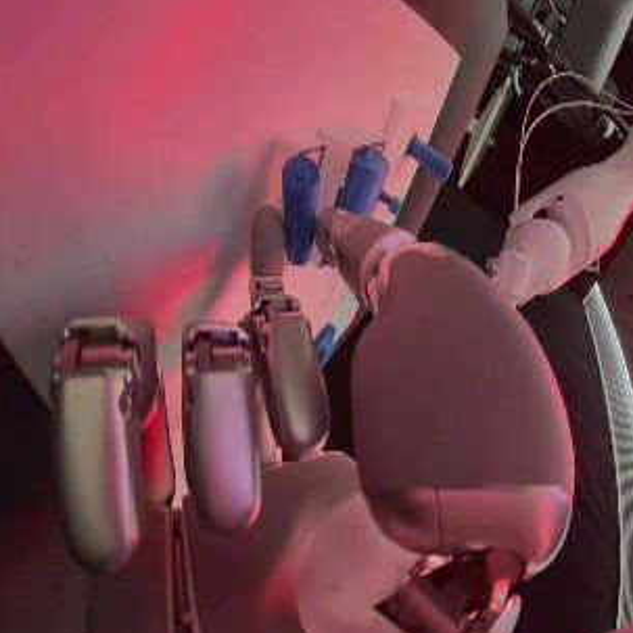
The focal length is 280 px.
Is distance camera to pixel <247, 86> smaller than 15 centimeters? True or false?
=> True.
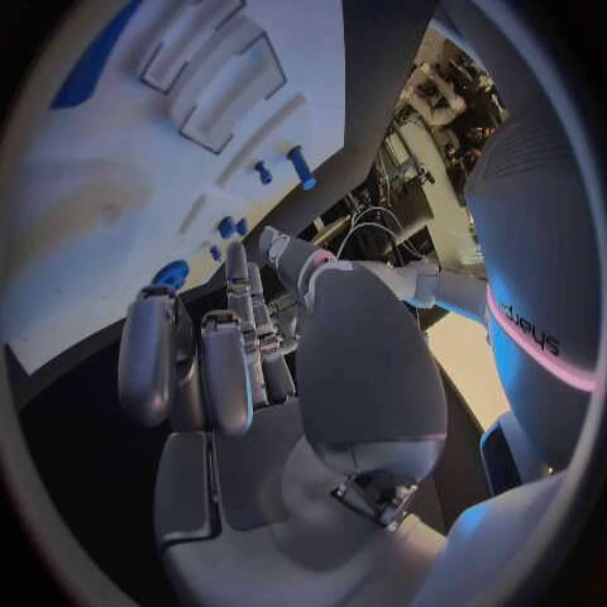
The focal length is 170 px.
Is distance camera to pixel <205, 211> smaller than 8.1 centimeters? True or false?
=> False.
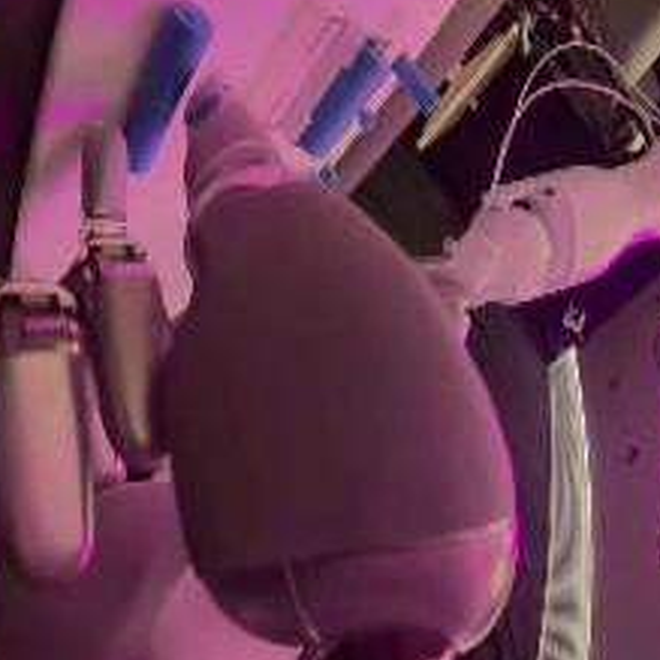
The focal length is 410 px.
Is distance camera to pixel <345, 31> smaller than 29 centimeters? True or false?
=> True.
